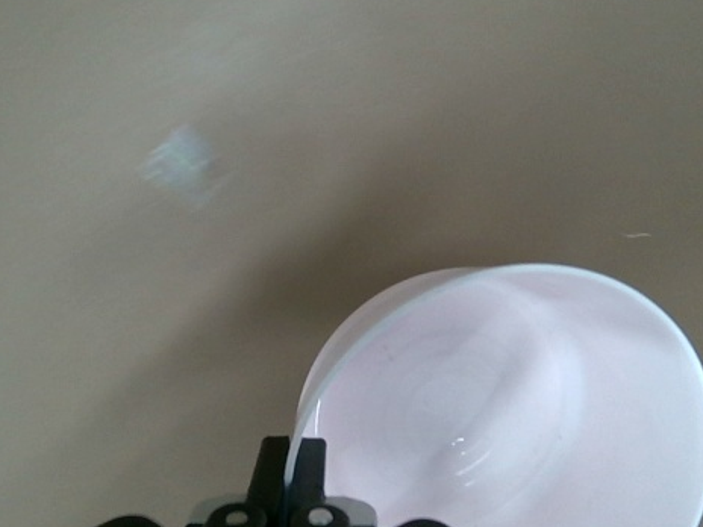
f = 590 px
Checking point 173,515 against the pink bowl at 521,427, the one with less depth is the pink bowl at 521,427.
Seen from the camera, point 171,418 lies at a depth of 28 centimeters.
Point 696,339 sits 30 centimeters from the camera.
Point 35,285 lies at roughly 25 centimeters from the camera.
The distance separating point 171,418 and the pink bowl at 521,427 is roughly 16 centimeters.
